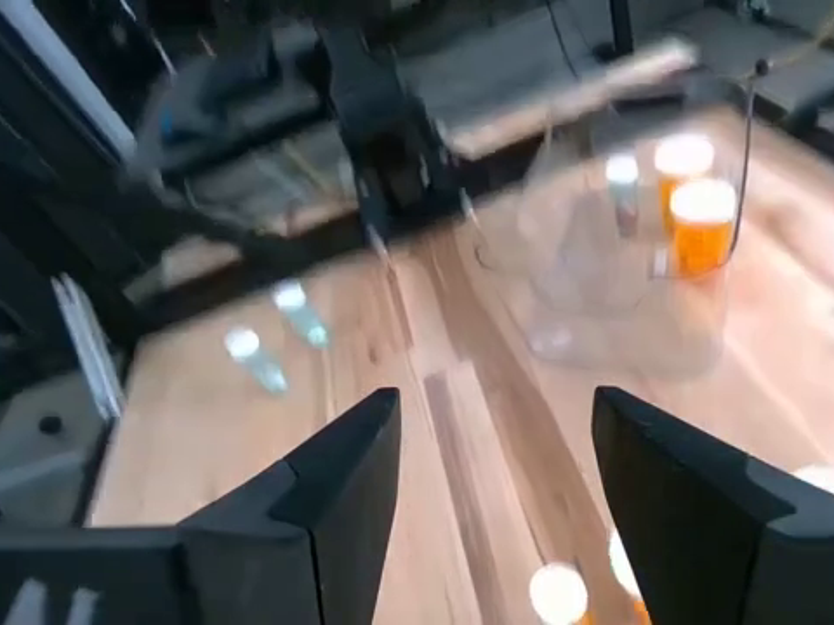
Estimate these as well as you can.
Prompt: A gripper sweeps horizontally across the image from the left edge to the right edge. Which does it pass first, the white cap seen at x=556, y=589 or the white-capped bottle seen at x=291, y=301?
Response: the white-capped bottle

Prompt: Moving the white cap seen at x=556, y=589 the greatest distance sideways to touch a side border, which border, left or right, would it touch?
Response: left

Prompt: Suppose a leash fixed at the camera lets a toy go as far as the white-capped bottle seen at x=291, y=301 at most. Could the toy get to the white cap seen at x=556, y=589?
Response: yes

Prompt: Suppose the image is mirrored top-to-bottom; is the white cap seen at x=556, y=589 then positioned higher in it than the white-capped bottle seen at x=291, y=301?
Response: yes

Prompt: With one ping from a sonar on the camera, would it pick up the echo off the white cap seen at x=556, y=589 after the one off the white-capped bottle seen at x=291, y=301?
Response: no

